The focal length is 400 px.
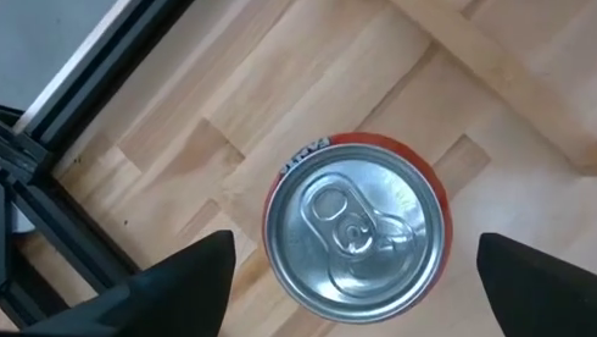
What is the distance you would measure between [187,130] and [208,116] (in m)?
0.017

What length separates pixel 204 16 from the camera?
0.259m

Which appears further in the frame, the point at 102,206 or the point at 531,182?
the point at 102,206

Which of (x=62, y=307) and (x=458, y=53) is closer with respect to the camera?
(x=458, y=53)

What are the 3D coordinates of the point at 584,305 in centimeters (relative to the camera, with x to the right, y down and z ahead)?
(5.0, 2.4, 6.5)

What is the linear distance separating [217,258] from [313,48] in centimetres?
18.2

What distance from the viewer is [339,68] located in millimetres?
241

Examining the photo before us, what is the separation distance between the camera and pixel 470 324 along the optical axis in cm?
21.9

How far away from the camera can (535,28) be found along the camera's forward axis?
0.221 metres

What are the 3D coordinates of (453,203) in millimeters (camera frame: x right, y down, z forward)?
(91, 20, 225)

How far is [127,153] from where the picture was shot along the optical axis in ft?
0.866

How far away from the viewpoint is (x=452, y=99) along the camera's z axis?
0.747 feet

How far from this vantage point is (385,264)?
11.4cm

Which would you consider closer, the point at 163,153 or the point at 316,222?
the point at 316,222

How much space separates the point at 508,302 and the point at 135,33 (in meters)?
0.247

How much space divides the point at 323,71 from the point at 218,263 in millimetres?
174

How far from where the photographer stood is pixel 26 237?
266 millimetres

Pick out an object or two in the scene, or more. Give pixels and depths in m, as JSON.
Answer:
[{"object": "orange-red can", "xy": [353, 231], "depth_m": 0.117}]
